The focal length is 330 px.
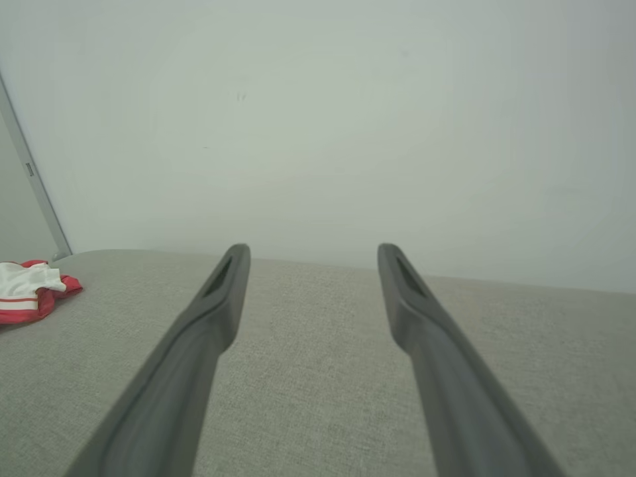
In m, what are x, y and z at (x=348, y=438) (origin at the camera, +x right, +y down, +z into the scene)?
(0.021, 0.140, 0.225)

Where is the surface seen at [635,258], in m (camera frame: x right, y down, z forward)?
(0.505, 0.031, 0.503)

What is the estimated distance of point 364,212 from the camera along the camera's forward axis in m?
0.622

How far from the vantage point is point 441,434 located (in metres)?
0.062

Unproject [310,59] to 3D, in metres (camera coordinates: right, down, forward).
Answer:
(-0.014, -0.305, 0.544)

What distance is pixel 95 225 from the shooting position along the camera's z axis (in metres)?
0.911

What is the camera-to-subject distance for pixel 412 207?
1.931 feet

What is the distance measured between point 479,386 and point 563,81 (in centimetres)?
55.6

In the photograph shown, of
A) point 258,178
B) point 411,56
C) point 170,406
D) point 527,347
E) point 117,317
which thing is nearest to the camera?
point 170,406

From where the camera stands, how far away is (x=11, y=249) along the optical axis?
0.852 metres

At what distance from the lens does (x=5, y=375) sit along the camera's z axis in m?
0.308

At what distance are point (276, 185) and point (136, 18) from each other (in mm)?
431

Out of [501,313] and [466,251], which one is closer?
[501,313]

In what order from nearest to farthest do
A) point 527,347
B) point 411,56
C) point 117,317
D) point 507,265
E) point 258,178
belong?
point 527,347, point 117,317, point 411,56, point 507,265, point 258,178

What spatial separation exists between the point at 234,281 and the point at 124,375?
0.283 meters

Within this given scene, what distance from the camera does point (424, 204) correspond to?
1.901ft

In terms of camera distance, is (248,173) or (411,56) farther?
(248,173)

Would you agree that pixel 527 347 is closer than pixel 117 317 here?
Yes

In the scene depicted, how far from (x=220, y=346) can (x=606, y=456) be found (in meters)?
0.266

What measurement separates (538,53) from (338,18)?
11.82 inches

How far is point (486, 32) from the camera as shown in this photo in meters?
0.453

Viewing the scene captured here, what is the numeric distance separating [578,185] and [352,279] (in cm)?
38.4

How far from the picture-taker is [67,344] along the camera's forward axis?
34.4cm
